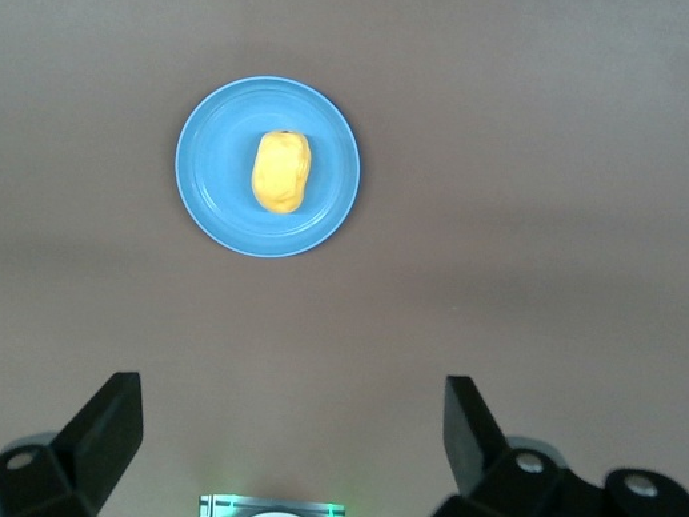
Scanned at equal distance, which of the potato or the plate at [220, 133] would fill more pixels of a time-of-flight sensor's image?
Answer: The plate
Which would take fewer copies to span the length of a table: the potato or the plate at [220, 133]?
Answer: The plate
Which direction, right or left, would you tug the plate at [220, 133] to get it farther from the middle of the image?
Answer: Left
